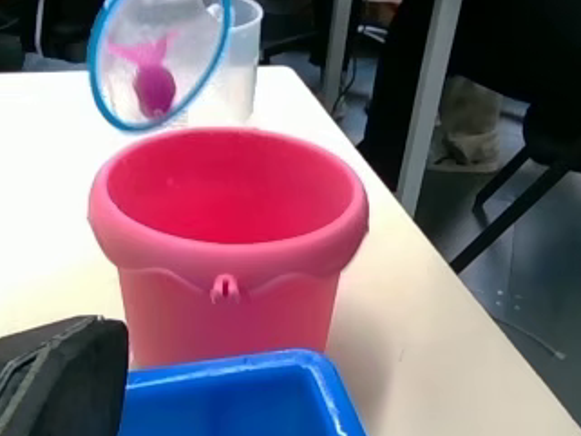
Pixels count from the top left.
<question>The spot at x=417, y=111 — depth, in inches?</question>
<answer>48.5 in.</answer>
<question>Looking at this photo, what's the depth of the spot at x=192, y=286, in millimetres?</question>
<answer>250 mm.</answer>
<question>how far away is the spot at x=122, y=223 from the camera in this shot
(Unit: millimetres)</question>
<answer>263 mm.</answer>
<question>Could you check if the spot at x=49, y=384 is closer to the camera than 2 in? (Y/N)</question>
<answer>N.</answer>
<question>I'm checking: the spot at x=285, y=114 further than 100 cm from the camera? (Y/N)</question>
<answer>N.</answer>
